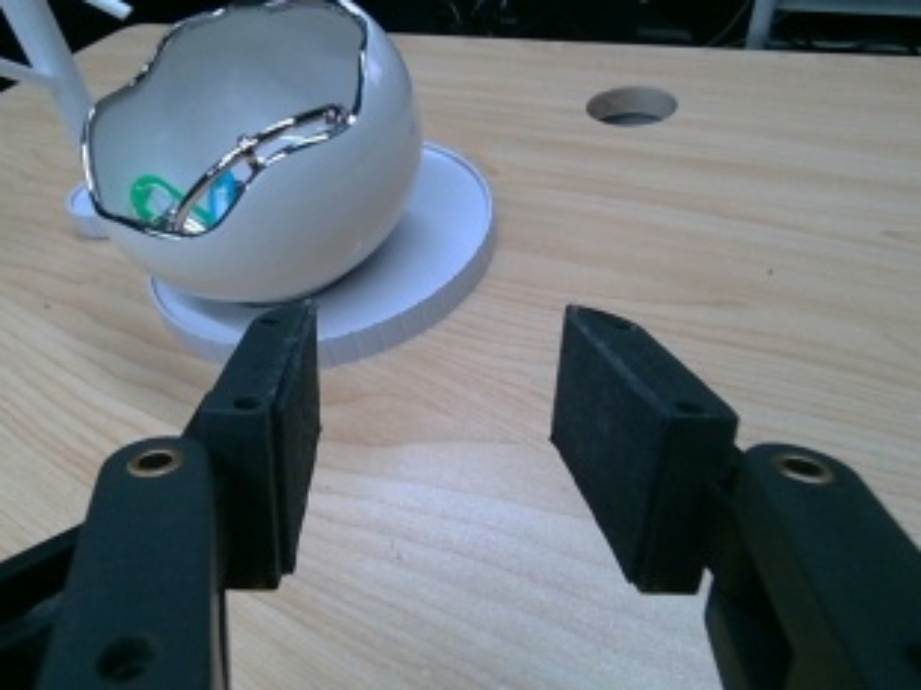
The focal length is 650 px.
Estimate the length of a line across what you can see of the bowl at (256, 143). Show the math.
Actual span ≈ 13.0 cm
Edge pixels: (93, 194), (415, 114)
Span in pixels = √((415 - 93)² + (194 - 114)²) = 332 px
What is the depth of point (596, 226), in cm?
29.6
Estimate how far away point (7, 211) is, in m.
0.41
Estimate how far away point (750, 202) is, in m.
0.29
